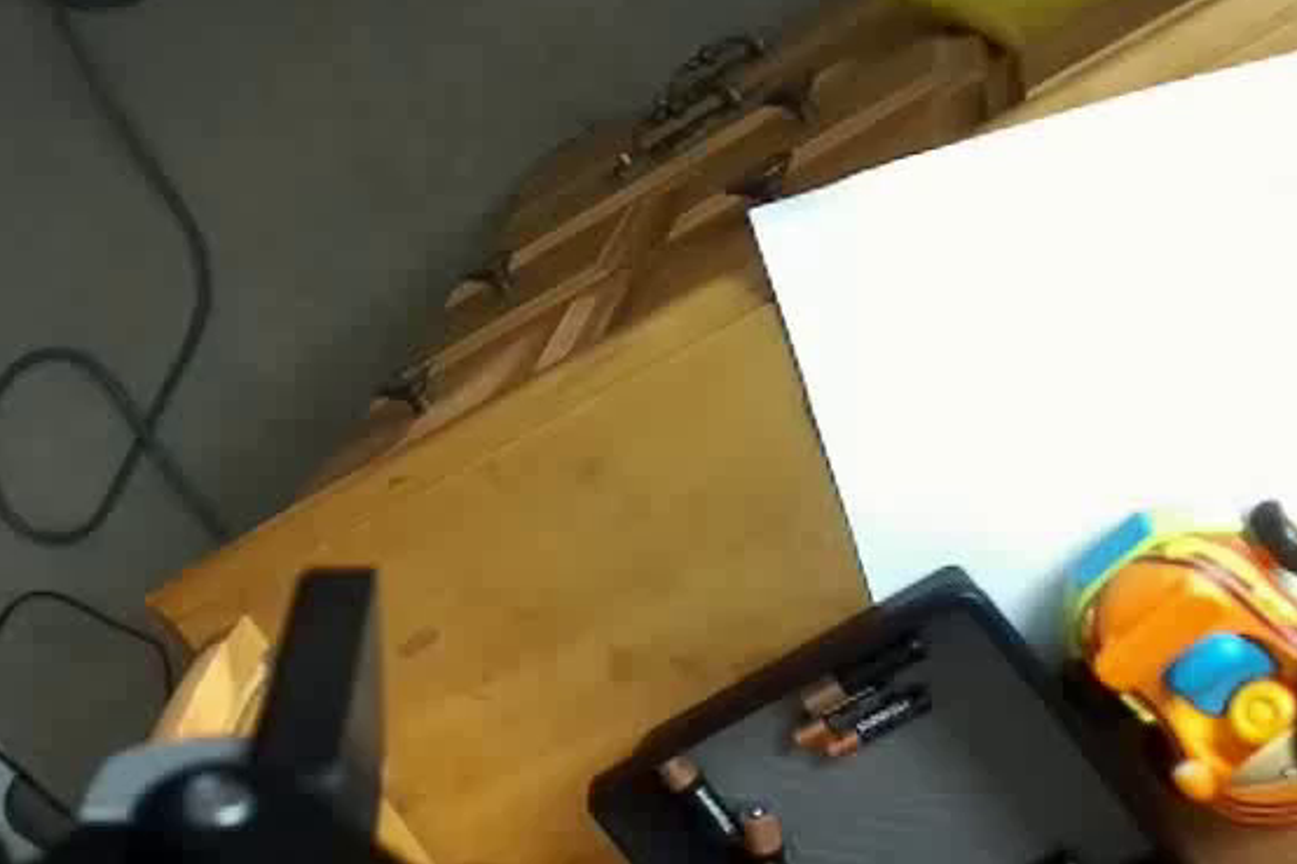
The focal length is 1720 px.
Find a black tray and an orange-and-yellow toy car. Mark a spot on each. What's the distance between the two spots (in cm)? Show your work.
Black tray: at (1003, 783), depth ≈ 65.5 cm
Orange-and-yellow toy car: at (1181, 602), depth ≈ 55.7 cm
Difference in the image plane ≈ 8.5 cm
Depth difference = 65.5 − 55.7 = 9.8 cm
Distance = √(difference in the image plane² + depth difference²) = √(8.5² + 9.8²) = 13.0 cm
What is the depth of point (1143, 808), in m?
0.62
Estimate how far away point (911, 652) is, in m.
0.64
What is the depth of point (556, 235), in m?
0.97
